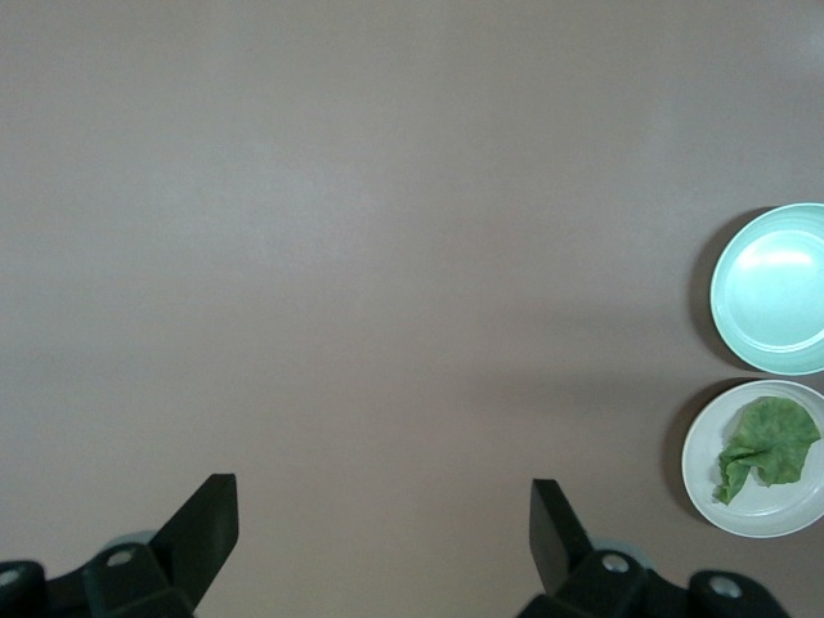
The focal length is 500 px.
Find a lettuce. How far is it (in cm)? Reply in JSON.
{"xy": [766, 444], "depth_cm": 60.2}
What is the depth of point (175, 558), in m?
0.12
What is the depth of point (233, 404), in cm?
63.2
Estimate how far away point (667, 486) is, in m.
0.62
